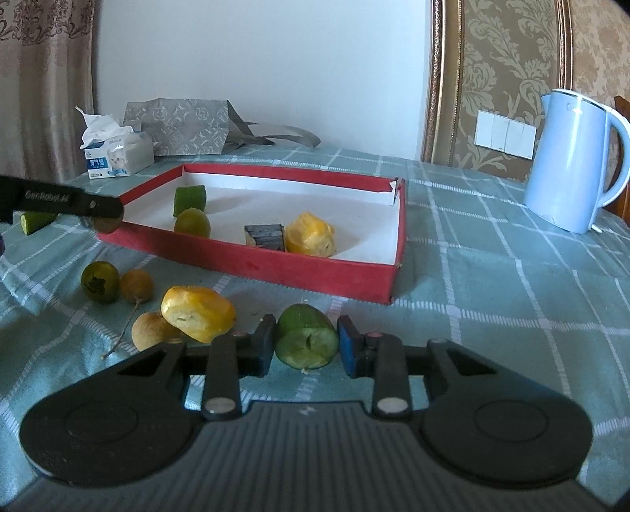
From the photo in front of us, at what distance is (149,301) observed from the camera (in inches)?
7.93

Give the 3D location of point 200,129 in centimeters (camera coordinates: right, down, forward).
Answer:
(-22.3, -25.3, 55.4)

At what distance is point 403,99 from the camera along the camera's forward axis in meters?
0.688

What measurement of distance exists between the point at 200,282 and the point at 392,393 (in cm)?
19.6

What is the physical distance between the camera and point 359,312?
20.2cm

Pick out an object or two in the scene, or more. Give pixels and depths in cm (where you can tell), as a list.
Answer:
- blue kettle (577, 160)
- red-walled box (276, 268): 21.5 cm
- dark chunk (265, 236): 22.6 cm
- tissue box (118, 158): 46.5 cm

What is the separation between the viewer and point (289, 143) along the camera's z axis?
65.1 centimetres

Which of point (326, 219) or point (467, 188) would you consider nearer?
point (326, 219)

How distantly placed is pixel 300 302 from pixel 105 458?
18.0 cm

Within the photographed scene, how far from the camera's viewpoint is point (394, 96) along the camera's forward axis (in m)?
0.690

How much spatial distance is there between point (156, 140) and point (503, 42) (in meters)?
0.862

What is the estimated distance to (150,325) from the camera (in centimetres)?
15.1

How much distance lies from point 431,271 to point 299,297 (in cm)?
12.3

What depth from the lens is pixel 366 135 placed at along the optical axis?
0.765 m

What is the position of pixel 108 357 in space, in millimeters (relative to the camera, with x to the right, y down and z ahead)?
(-129, 70, 150)

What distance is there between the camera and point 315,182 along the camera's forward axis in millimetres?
372

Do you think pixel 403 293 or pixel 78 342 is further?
pixel 403 293

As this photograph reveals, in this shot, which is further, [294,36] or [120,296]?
[294,36]
